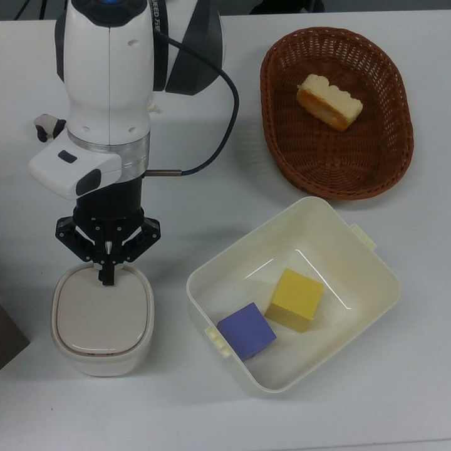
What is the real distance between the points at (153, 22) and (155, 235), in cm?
24.0
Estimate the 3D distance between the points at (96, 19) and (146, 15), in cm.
4.7
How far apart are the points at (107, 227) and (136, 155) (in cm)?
12.0
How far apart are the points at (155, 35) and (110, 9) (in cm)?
9.6
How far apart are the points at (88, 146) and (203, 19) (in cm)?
18.2
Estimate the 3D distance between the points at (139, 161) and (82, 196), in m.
0.079
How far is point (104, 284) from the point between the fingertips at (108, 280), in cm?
1.2
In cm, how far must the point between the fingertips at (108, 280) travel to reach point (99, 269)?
2.9
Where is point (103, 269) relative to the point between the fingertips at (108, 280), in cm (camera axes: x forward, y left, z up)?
-2.8, 0.3, 1.7
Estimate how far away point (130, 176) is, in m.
0.585
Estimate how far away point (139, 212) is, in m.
0.651
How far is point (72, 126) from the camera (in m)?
0.559
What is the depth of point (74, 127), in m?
0.557
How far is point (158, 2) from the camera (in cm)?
59.1
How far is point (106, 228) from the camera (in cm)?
66.0
